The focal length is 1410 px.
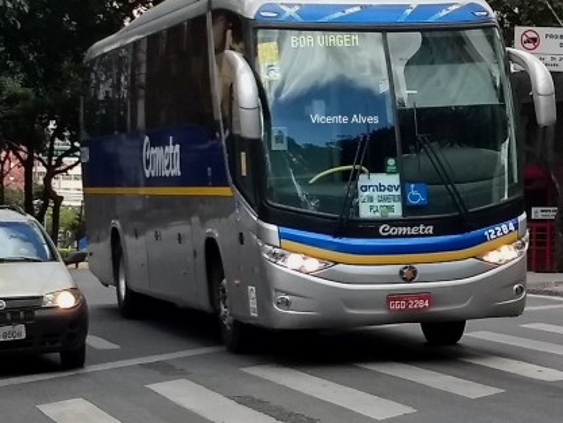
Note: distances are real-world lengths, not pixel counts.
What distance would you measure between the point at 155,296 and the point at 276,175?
5225mm

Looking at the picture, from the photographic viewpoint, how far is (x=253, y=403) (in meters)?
11.1

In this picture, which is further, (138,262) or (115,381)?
(138,262)

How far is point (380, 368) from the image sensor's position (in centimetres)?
1320

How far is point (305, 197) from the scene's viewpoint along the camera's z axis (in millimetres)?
13040

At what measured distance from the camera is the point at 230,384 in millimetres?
12353

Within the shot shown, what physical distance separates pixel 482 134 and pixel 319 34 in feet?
5.93

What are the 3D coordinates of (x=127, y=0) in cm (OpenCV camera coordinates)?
(-394, -539, 3599)

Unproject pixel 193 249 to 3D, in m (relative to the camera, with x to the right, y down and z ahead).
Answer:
(-0.97, 0.42, 15.62)

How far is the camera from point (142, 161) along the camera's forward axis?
704 inches

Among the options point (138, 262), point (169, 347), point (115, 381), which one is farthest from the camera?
point (138, 262)

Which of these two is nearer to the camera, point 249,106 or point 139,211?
point 249,106

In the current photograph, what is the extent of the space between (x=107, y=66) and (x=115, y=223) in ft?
7.33

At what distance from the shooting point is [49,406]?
11220 millimetres

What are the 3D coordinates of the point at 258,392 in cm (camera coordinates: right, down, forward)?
(-19, 150, 1176)

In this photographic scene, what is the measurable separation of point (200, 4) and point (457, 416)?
6.43m

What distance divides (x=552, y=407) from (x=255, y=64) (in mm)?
4463

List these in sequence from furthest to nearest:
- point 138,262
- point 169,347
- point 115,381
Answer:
1. point 138,262
2. point 169,347
3. point 115,381

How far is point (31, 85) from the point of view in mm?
34340

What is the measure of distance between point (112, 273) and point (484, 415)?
1086cm

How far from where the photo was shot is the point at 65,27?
109ft

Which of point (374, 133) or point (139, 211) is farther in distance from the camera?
point (139, 211)

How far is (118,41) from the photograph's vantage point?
759 inches
